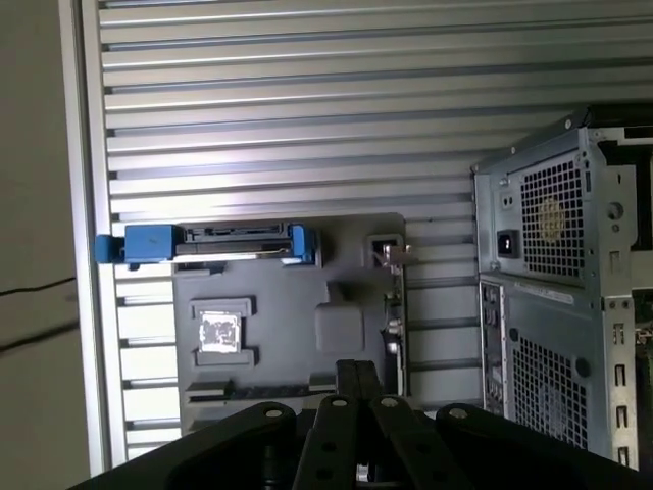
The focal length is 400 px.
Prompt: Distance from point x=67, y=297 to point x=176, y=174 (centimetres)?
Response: 98.6

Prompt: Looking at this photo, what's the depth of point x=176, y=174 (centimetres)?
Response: 37.7

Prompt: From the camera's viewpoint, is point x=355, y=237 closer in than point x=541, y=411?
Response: no

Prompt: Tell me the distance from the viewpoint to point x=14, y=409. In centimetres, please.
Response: 114.2

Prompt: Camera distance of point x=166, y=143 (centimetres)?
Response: 37.6

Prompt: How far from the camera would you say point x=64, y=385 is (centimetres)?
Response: 114.0

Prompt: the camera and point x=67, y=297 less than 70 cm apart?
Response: no

